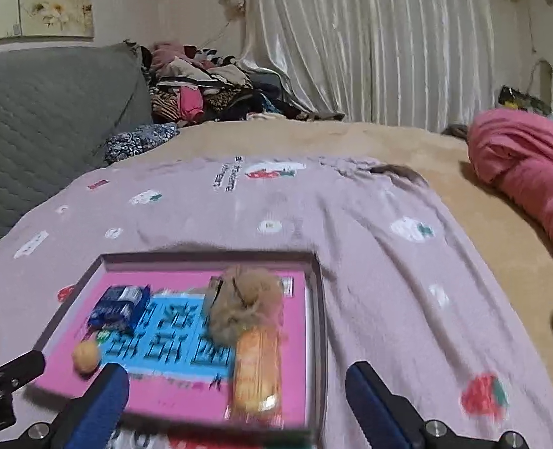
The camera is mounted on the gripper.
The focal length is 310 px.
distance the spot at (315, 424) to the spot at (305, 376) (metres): 0.068
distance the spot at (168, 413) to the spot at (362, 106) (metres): 2.616
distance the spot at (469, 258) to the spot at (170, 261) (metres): 0.429
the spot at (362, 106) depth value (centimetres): 240.6
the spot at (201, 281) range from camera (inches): 14.7
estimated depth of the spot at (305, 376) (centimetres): 25.0
